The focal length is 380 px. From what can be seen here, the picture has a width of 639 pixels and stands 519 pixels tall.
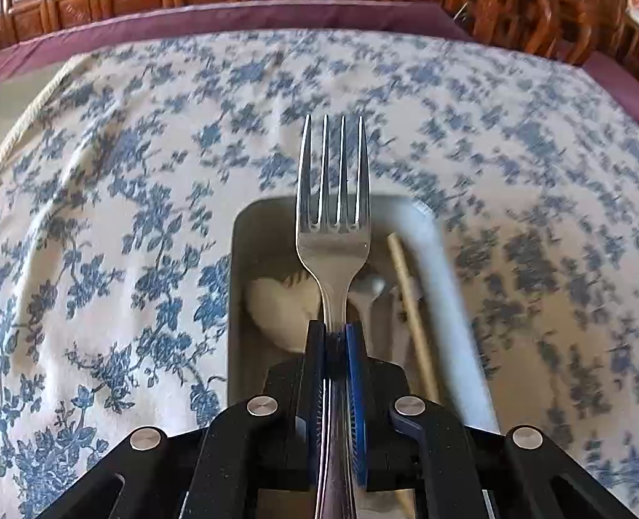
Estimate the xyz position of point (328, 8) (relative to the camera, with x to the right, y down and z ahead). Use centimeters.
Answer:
(1.9, -71.0, 90.6)

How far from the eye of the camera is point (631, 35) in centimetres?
93.0

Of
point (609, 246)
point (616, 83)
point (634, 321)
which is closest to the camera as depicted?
point (634, 321)

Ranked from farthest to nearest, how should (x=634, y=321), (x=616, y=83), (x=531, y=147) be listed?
(x=616, y=83)
(x=531, y=147)
(x=634, y=321)

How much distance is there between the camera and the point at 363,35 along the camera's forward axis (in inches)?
20.84

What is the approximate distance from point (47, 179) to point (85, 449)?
0.894 feet

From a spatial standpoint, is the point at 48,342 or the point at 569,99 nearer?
the point at 48,342

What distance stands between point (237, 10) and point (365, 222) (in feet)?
3.413

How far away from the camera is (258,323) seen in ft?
0.728

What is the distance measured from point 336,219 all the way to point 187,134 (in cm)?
26.4

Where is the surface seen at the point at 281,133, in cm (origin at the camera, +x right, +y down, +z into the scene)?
(-3.8, -12.4, 35.6)

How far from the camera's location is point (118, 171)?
318 mm

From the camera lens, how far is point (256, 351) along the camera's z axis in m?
0.225

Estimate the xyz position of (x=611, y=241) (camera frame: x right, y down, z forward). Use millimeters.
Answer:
(295, -14, 300)

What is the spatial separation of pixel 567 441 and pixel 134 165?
0.424m

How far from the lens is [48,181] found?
30.7cm

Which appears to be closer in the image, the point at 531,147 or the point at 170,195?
the point at 170,195

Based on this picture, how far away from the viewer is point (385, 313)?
24.3cm

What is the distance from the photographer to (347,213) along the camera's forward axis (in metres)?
0.161

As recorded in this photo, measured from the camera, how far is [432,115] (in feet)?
1.295

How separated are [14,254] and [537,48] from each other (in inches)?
37.58

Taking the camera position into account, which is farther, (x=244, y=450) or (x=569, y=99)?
(x=569, y=99)

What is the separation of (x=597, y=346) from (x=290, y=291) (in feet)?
0.791
